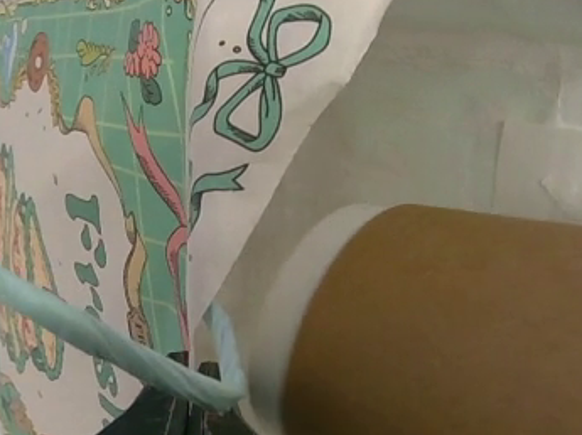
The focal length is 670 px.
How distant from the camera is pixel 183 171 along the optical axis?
0.408ft

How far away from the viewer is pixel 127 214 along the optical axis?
0.477 ft

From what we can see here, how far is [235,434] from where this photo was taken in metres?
0.094

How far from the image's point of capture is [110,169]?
153 mm

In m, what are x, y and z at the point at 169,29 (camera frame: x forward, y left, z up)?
(0.130, 0.023, 0.036)

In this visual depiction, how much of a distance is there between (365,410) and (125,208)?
6.8cm

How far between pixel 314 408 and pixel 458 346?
32 millimetres

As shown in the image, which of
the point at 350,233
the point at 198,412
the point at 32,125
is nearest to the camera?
the point at 198,412

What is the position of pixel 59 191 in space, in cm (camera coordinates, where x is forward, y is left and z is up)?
(17.8, 6.3, 0.7)

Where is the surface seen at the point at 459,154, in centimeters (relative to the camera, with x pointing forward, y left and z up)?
(20.3, -4.8, 1.8)

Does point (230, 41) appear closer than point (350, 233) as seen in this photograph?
Yes

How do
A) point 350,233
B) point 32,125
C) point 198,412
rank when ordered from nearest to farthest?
point 198,412 < point 350,233 < point 32,125

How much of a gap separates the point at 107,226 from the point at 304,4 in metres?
0.073

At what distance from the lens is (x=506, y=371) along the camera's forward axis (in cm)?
10.7

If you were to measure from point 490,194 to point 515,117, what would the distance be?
22 mm

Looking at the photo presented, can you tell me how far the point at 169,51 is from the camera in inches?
5.09

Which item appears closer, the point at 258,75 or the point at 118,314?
the point at 258,75

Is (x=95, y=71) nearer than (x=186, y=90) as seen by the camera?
No

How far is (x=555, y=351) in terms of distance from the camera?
0.345ft

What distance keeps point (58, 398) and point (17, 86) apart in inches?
3.85

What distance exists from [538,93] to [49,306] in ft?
0.457

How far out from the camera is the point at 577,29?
0.557 ft

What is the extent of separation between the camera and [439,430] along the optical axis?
4.35 inches
